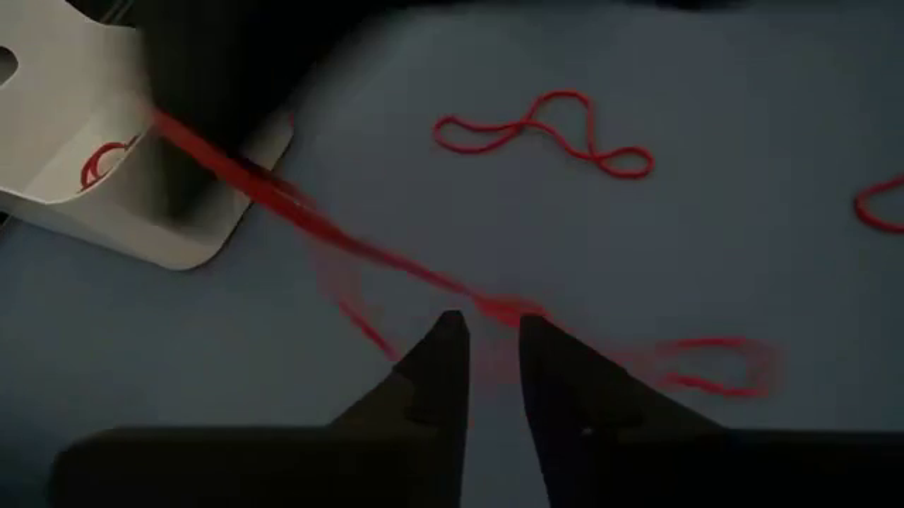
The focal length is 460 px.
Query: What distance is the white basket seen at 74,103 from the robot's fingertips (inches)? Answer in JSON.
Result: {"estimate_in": 15.3}
